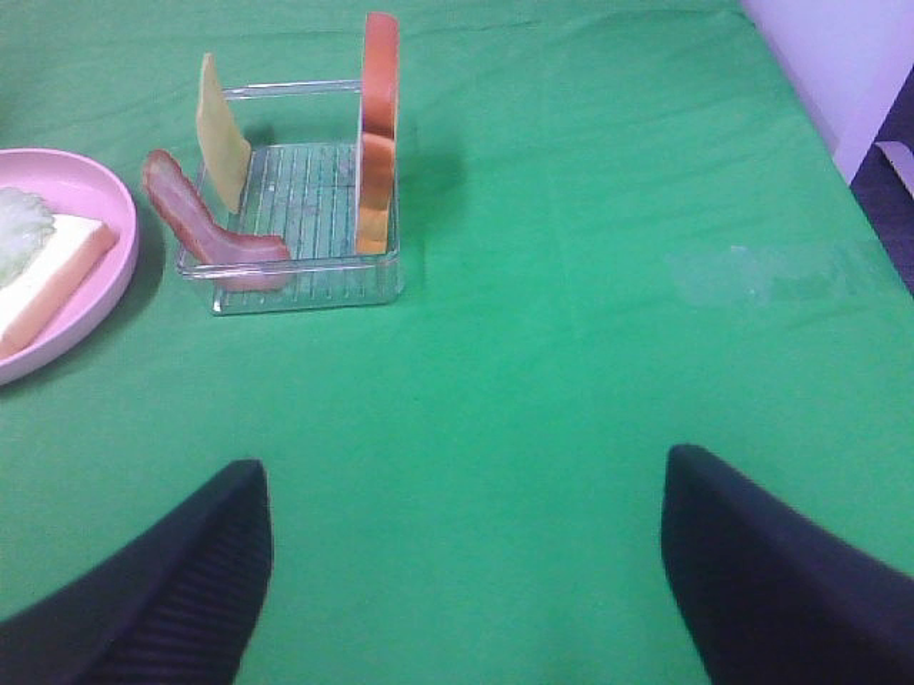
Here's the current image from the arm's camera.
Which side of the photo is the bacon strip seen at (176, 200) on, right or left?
left
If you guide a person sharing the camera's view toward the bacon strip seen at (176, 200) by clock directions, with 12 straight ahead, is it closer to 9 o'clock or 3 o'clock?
9 o'clock
